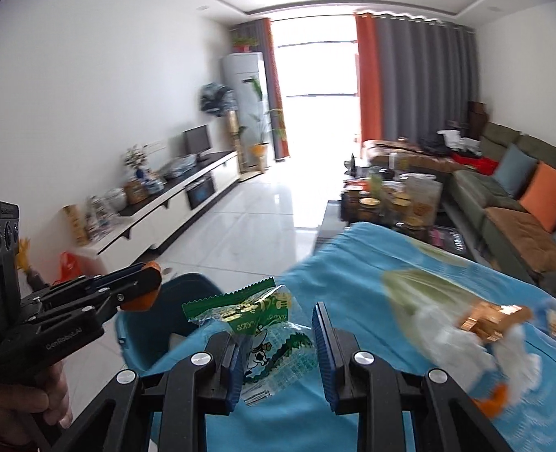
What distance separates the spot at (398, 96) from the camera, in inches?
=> Roughly 113.3 in.
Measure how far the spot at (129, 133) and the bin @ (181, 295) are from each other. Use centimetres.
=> Roughly 197.3 cm.
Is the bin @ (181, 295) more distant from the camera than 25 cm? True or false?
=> True.
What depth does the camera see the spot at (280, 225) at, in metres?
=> Roughly 2.040 m.
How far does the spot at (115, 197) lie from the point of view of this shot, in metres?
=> Roughly 1.568 m.
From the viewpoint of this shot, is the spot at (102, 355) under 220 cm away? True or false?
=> True.
